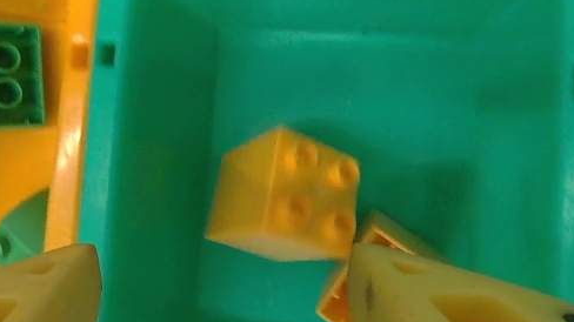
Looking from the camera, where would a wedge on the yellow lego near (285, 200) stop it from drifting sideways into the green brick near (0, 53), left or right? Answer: left
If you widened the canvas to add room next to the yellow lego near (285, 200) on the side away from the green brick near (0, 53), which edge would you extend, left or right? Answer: right
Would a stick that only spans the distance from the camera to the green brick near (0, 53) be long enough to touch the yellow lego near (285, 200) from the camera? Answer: yes
